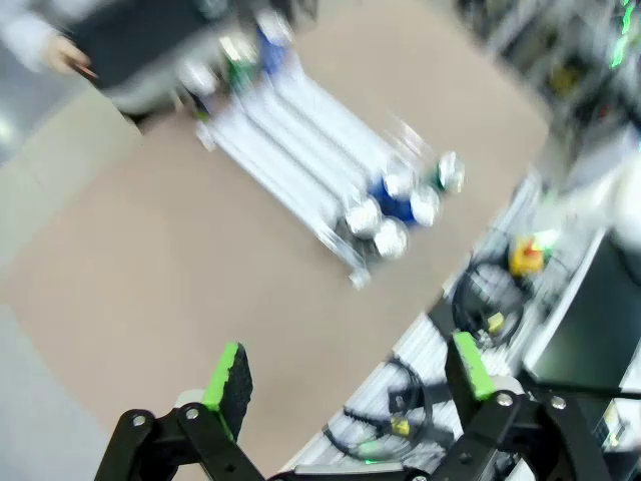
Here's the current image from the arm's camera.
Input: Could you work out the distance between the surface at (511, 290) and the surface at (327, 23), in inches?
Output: 30.2
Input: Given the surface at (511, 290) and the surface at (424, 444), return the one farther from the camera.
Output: surface at (511, 290)
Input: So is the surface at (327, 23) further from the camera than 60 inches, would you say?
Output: No
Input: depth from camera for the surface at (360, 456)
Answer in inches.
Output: 26.0
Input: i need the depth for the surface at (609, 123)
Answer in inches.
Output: 62.6
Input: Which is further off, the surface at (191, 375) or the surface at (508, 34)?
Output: surface at (508, 34)
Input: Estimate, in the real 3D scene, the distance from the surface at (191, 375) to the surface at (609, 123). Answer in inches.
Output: 94.8
